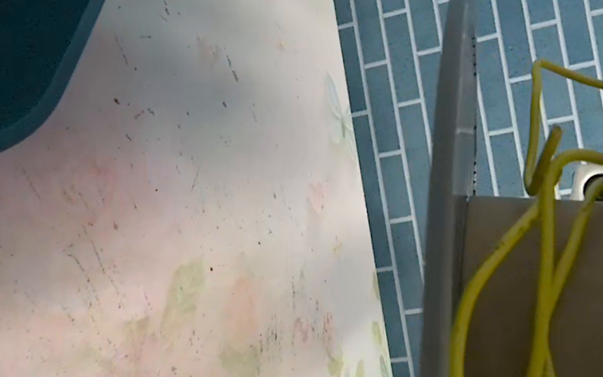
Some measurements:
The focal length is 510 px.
Query: Identify the one closer to the camera: the surface at 446,320 or the surface at 4,101.
Result: surface at 446,320
Query: Q: distance between the surface at 240,166 and the surface at 240,169? Answer in cm. Just the number.
Result: 0.2
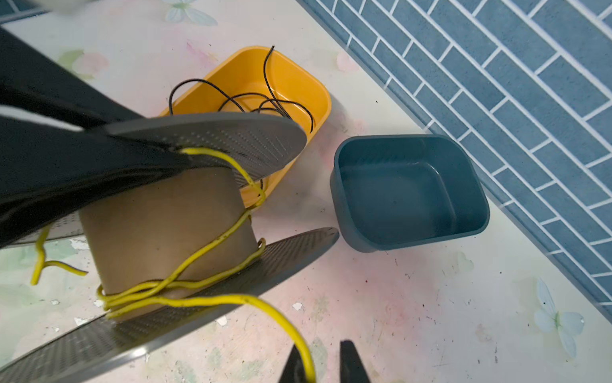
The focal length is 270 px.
Query: Identify the one closer to the camera: the spool seen at 163,216 or the surface at 347,0.
Result: spool seen at 163,216
Query: Q: distance between the surface at 370,43 and the spool seen at 163,216? Answer in cm. Just the number.
Result: 57.3
